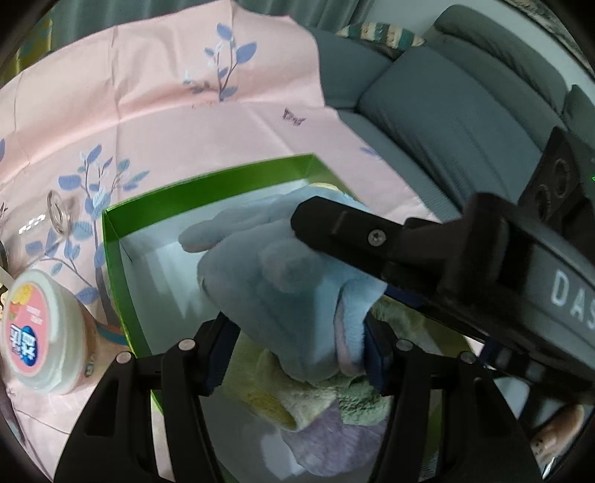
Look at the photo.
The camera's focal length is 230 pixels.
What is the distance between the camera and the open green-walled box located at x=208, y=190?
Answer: About 170 mm from the camera.
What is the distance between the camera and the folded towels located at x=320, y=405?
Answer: About 107 mm from the camera.
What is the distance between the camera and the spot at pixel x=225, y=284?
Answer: About 83 mm from the camera.
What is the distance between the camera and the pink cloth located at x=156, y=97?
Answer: About 300 mm from the camera.
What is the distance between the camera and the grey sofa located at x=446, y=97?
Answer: About 417 mm from the camera.
